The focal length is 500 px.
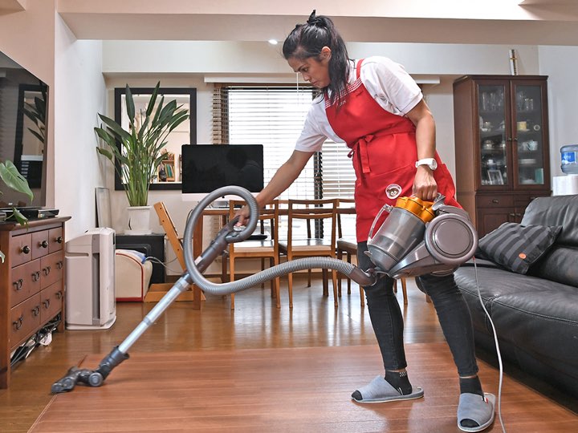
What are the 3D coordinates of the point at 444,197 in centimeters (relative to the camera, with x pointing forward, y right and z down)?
(144, 44, -5)

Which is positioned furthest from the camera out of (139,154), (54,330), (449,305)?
(139,154)

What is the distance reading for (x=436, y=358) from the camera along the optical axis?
2.23m

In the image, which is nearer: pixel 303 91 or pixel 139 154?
pixel 139 154

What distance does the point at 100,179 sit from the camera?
4.71m

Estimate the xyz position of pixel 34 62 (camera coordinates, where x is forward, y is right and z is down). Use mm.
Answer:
(3121, -1577, -956)

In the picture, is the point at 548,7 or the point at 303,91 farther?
the point at 303,91

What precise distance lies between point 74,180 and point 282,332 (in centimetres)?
199

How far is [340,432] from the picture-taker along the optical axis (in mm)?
1503

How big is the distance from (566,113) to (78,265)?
15.0 feet

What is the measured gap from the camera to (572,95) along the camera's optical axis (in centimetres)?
480

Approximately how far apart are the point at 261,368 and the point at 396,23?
8.59 feet

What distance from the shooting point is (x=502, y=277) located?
2.33 metres

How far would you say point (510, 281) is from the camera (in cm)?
225

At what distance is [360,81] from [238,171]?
10.8 feet

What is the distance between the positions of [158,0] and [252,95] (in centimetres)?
200

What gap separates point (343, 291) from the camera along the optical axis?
172 inches

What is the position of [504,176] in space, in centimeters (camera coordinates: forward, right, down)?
(500, 214, -40)

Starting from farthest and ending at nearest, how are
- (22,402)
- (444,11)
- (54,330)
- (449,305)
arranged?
1. (444,11)
2. (54,330)
3. (22,402)
4. (449,305)

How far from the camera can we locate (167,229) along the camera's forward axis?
3.98 m

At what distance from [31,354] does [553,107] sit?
5.05m

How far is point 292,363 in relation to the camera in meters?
2.22

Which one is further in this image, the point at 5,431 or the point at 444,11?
the point at 444,11
